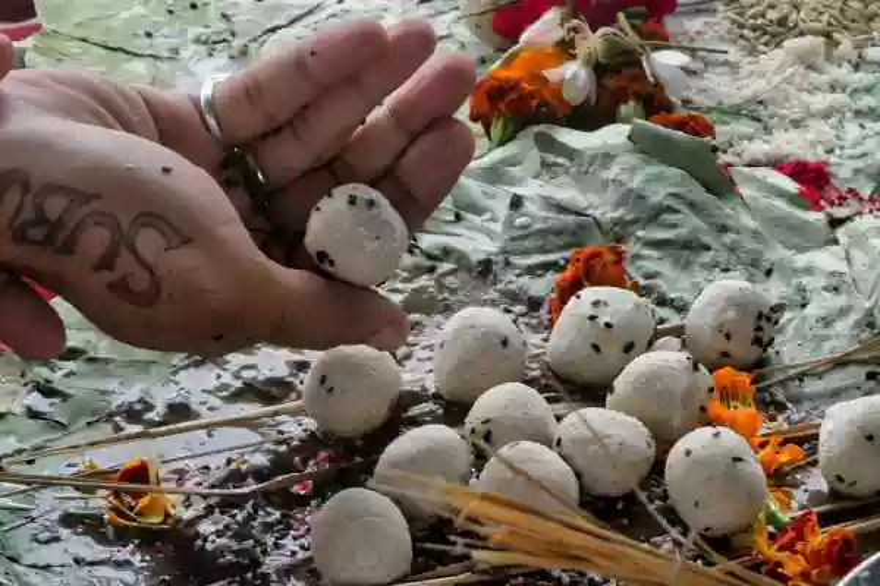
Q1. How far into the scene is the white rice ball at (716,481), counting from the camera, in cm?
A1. That's 58.5 centimeters.

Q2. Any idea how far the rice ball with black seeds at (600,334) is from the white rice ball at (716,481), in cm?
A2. Around 9.0 centimeters, point to point.

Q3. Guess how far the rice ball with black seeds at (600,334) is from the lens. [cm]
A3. Depth: 64.9 centimeters.

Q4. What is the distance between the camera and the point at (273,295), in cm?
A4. Somewhere near 57.8 centimeters.

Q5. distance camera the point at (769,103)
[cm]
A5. 87.7 centimeters from the camera.

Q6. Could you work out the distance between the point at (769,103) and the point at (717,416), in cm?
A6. Roughly 29.8 centimeters.

